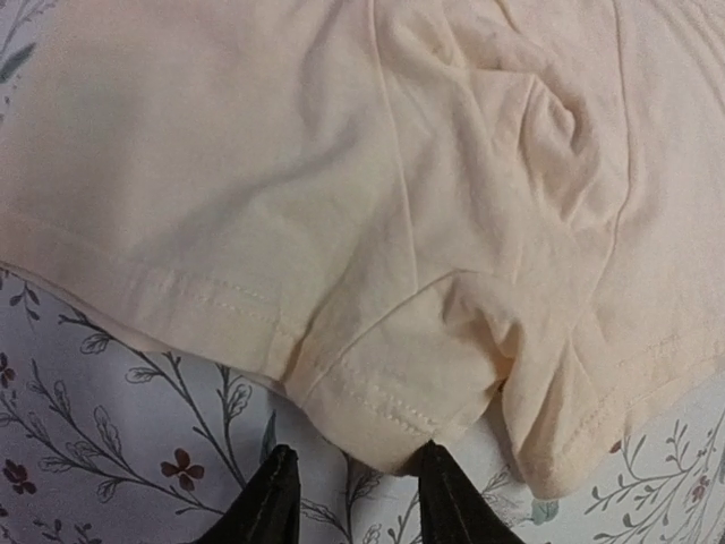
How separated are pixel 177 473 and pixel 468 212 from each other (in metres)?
0.118

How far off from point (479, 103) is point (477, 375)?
0.079 m

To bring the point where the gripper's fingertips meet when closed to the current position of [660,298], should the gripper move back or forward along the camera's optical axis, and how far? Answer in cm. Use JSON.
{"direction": "forward", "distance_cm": 2.1}

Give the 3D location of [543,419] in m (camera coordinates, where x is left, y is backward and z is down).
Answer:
(-0.054, -0.098, 0.045)

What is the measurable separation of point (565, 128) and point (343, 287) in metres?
0.081

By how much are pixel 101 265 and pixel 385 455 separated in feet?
0.312

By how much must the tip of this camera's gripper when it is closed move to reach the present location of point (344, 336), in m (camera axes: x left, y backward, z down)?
(0.004, 0.000, -0.035)

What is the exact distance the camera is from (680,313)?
11.6 centimetres

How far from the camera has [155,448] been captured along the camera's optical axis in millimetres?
99

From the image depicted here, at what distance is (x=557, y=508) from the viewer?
112 mm

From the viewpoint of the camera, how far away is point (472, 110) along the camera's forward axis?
0.104 metres

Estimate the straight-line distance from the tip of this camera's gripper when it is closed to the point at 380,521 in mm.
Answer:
33

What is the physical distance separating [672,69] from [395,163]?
0.459ft

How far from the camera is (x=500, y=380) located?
97 mm

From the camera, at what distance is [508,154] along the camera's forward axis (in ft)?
0.354

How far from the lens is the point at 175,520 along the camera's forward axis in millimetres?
99

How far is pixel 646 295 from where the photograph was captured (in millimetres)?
113

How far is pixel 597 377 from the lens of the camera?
4.13 inches

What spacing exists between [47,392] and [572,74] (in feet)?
0.679

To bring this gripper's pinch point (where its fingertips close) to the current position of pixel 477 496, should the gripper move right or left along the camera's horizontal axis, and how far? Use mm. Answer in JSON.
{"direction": "right", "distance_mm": 23}

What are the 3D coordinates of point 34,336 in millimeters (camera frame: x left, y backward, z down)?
(106, -94, 23)

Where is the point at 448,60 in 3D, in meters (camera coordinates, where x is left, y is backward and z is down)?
(-0.026, -0.100, -0.060)
